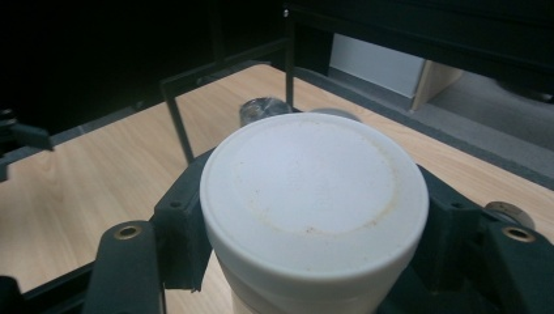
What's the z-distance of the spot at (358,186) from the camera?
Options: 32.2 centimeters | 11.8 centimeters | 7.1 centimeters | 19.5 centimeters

7.1 centimeters

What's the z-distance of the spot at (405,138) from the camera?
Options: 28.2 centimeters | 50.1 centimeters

50.1 centimeters

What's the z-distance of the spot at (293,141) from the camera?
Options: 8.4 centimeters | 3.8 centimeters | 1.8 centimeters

8.4 centimeters

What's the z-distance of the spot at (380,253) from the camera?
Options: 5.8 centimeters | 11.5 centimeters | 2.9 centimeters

5.8 centimeters

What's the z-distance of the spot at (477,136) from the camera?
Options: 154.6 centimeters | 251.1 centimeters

154.6 centimeters

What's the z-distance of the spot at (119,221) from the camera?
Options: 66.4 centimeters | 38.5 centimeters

38.5 centimeters

